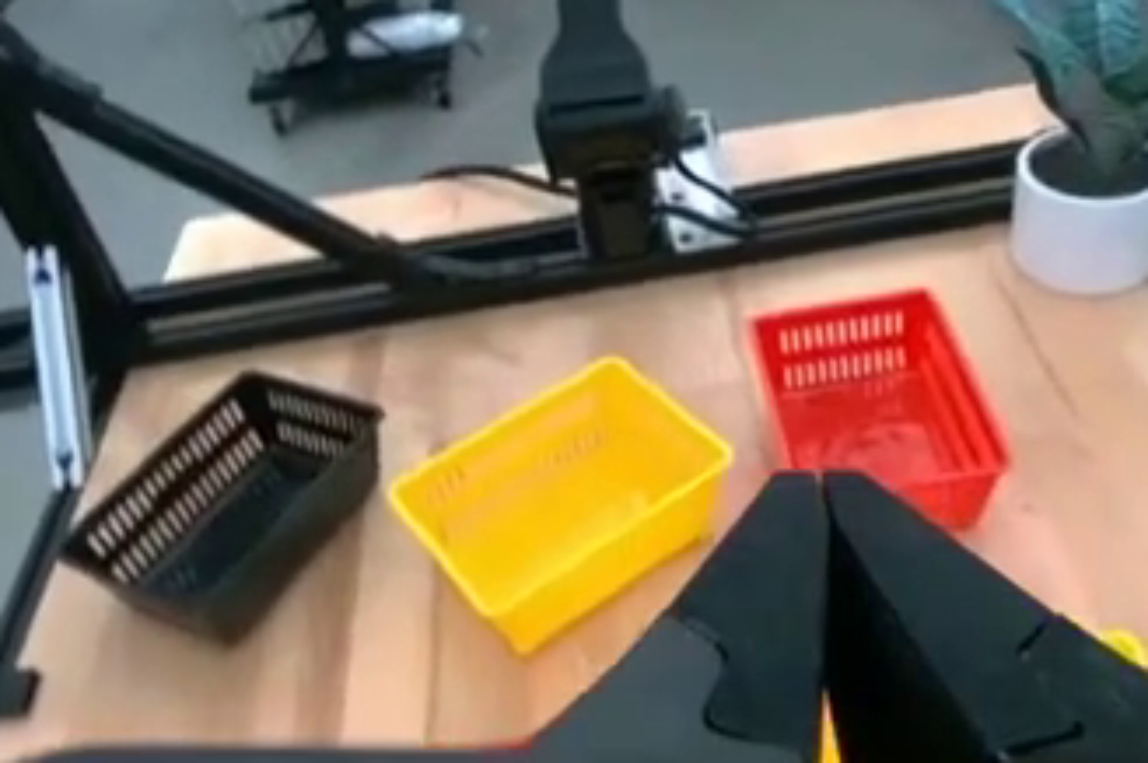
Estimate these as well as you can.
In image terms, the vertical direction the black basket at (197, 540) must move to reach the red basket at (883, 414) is up.
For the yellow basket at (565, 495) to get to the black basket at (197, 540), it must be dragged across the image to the left.
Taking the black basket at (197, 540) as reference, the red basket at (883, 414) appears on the right side in the photo.
